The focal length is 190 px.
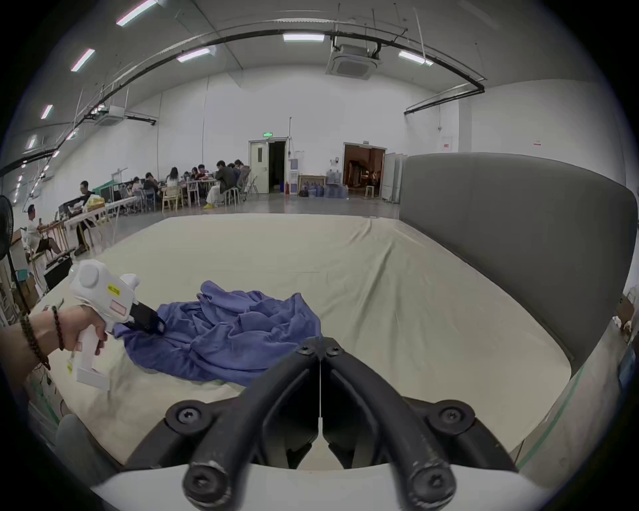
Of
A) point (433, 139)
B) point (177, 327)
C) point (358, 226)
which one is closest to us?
point (177, 327)

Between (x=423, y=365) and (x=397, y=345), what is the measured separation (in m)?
0.067

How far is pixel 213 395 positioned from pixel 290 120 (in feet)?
24.460

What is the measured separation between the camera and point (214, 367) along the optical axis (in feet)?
0.793

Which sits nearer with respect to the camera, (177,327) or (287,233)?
(177,327)

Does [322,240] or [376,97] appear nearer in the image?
[322,240]

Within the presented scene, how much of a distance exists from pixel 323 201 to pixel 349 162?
2616mm

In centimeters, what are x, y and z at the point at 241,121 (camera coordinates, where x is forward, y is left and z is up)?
(541.4, 284.4, 491.8)

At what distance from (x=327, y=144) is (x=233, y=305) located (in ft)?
23.227

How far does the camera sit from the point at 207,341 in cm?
26.8

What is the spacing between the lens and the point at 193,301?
415 millimetres

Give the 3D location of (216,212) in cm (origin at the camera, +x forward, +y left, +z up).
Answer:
(387.2, 235.9, 99.1)

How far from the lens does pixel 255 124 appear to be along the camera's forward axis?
554.4 centimetres

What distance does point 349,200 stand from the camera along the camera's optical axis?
5939 mm

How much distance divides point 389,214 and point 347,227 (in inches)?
146.97

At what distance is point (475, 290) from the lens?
19.38 inches

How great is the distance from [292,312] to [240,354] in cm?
12.2

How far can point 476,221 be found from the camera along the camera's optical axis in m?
0.618

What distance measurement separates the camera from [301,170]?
6407 millimetres

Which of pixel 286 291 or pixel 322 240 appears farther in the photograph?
pixel 322 240

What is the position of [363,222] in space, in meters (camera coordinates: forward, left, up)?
(1.192, -0.286, 0.213)

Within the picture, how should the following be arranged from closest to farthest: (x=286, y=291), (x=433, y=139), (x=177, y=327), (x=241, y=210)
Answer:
(x=177, y=327)
(x=286, y=291)
(x=241, y=210)
(x=433, y=139)

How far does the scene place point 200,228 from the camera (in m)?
1.005
